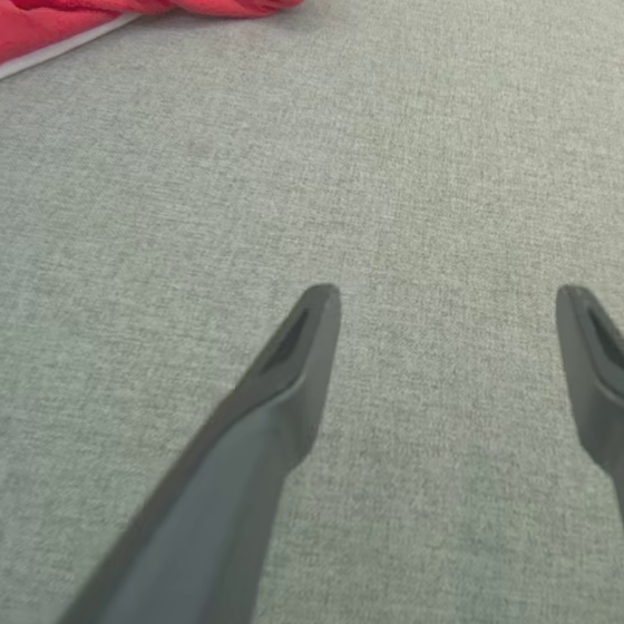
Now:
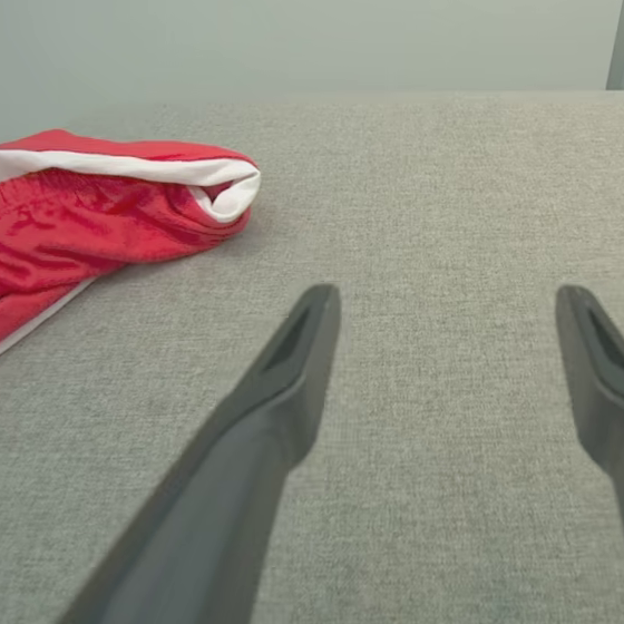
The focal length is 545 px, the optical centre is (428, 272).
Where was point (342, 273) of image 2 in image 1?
[406, 69]
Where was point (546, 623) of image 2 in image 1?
hidden
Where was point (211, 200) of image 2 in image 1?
out of view
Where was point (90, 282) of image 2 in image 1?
[131, 19]
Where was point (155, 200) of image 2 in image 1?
out of view
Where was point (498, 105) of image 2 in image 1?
out of view
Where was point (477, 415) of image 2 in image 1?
[537, 224]
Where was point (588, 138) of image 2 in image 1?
out of view
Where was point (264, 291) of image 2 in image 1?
[320, 67]
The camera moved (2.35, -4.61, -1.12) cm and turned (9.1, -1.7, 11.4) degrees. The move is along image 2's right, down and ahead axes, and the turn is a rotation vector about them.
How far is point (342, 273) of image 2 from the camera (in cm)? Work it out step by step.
Same point in image 1: (406, 69)
Lens distortion: small
Corrected for the turn = (406, 69) rotated by (-9.1, 1.7, -11.4) degrees = (393, 169)
Shift in y = 169 − 273 = -104 px
Pixels from centre = 169 − 272 = -103 px
Depth = (focal length × move down − pixels from centre × move ahead) ÷ shift = (545 × (-4.61) − (-103) × (-1.12)) ÷ (-104) = (-2512.45 − 115.36) ÷ (-104) = -2627.81 ÷ (-104) = 25.3 cm
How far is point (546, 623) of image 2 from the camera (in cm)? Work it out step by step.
Same point in image 1: hidden, so can't triangulate
Depth by eye ≈ 15.1 cm
